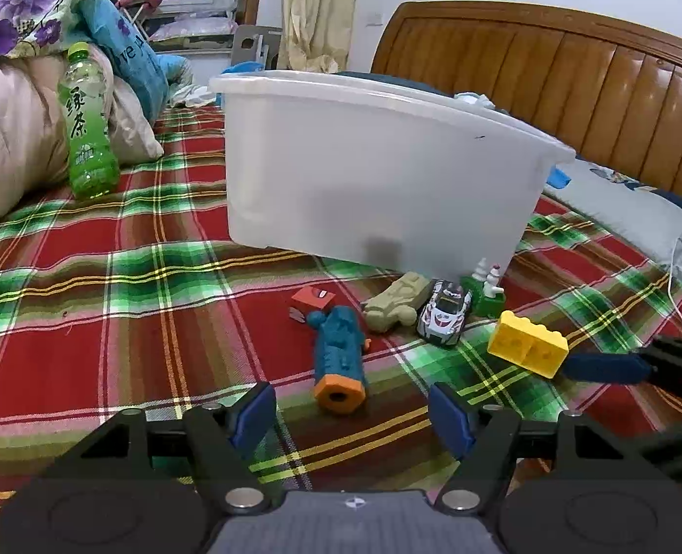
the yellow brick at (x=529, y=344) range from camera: 19.5 centimetres.
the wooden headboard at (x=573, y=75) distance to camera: 77.8 centimetres.
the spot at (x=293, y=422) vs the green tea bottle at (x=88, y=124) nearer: The spot at (x=293, y=422).
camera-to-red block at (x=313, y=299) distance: 20.7 centimetres.
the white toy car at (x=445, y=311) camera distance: 21.9 centimetres.
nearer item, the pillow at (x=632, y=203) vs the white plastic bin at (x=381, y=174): The white plastic bin.
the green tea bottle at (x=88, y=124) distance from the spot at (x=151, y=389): 34.5 centimetres.
